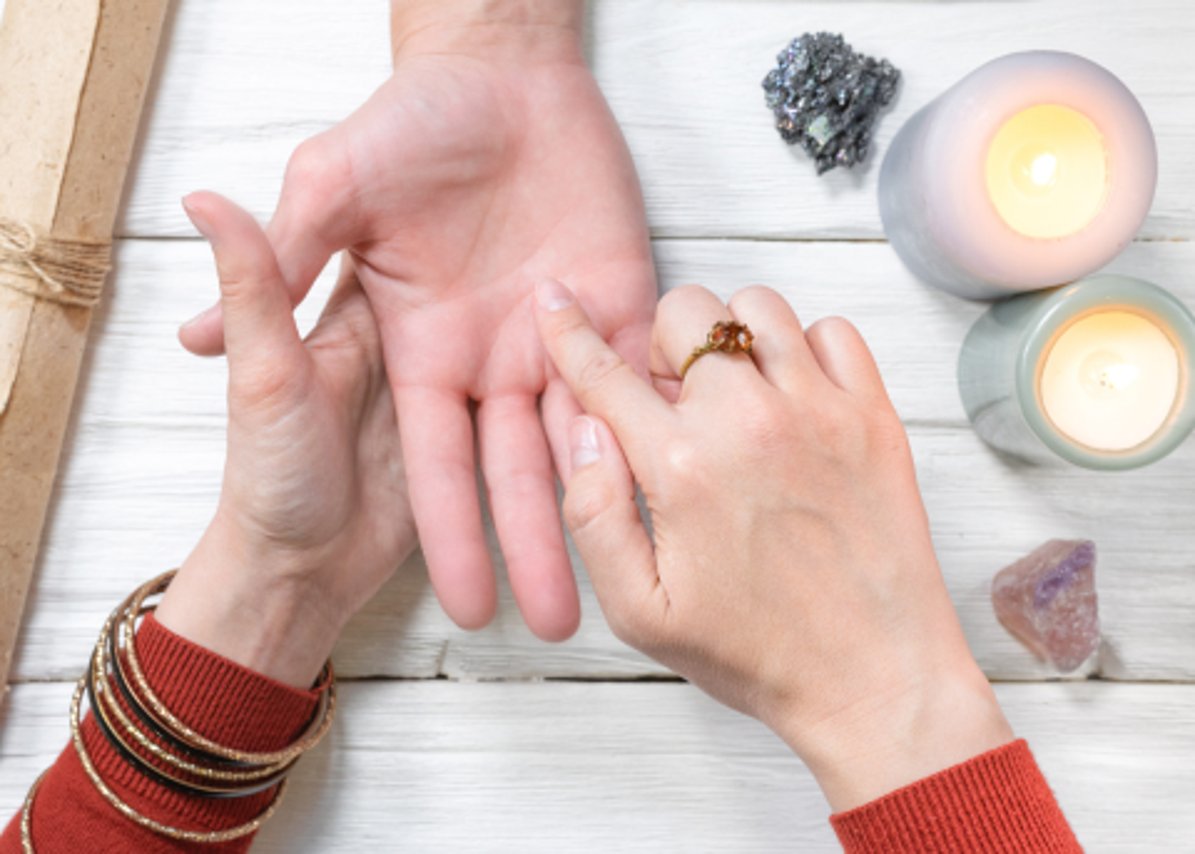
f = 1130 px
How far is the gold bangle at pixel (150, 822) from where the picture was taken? 34.0 cm
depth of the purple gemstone 37.2 cm
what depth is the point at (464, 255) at 36.0 cm
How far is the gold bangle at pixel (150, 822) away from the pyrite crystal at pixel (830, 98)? 31.8 cm
